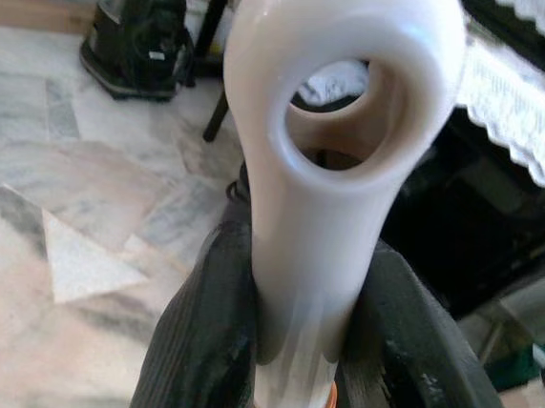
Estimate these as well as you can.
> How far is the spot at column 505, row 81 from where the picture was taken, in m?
around 0.852 m
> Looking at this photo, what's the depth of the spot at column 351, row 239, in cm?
around 6.1 cm
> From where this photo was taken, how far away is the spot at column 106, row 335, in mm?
around 842 mm
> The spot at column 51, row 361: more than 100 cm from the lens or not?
no
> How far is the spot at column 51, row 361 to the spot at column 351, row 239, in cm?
around 89.5 cm
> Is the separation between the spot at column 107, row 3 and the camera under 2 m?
yes
